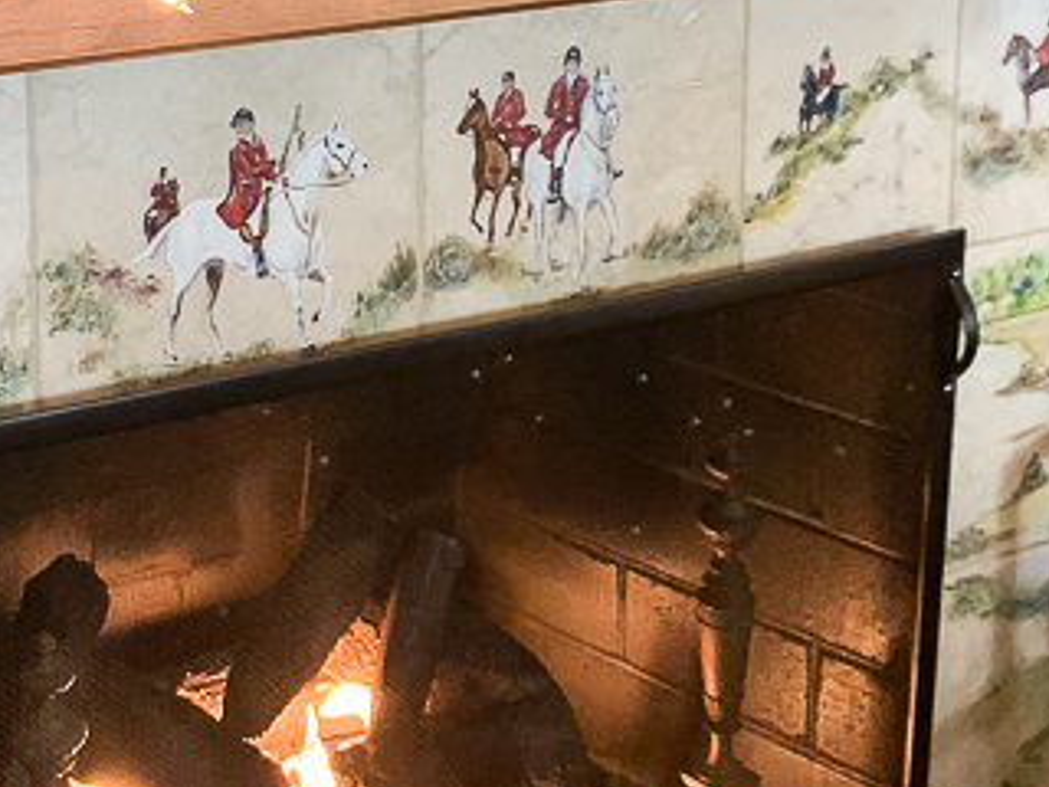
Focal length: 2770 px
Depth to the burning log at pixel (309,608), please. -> 2.400 m
